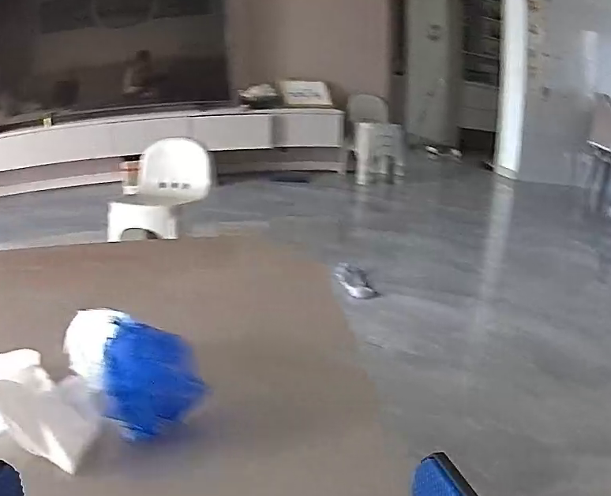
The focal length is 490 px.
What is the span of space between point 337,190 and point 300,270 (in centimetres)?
221.5

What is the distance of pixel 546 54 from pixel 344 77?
1.765 meters

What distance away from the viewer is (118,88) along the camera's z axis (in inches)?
101.47

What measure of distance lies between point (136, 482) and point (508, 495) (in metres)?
0.756

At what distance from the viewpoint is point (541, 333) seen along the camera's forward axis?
1362mm

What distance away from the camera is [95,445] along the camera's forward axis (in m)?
0.309

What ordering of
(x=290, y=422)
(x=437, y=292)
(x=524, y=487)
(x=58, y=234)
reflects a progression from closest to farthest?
(x=290, y=422), (x=524, y=487), (x=437, y=292), (x=58, y=234)

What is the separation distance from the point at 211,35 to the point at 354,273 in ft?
5.956

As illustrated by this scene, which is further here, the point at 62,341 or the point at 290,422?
the point at 62,341

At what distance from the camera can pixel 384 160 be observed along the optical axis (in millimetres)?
3025

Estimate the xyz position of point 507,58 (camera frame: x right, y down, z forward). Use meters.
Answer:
(1.666, -1.569, 3.488)

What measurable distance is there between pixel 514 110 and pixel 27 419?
3960mm

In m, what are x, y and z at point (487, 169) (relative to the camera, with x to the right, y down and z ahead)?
(1.573, -0.708, 3.949)

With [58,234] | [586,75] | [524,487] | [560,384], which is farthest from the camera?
[586,75]

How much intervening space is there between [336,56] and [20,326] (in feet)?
9.557

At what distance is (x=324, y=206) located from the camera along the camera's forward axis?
2469 mm

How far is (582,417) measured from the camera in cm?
98.5

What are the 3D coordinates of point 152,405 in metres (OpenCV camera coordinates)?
(-0.107, 0.110, 0.316)

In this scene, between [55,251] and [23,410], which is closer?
[23,410]

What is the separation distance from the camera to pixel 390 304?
57.89 inches

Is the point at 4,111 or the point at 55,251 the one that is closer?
the point at 55,251

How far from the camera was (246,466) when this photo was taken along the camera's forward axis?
0.307 meters

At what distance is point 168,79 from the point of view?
2.650 m
